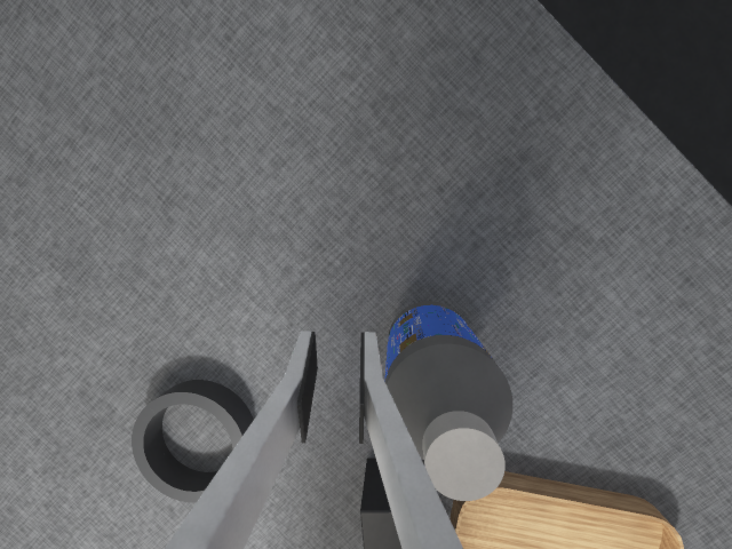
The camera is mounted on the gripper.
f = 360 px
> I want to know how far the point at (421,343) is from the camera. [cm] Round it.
19 cm
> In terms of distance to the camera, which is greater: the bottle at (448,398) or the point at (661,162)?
the point at (661,162)
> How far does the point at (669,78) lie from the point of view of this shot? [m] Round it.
0.91 m
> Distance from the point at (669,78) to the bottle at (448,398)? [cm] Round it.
118 cm
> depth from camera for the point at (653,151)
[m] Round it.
0.26 m
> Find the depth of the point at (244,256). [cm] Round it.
29 cm
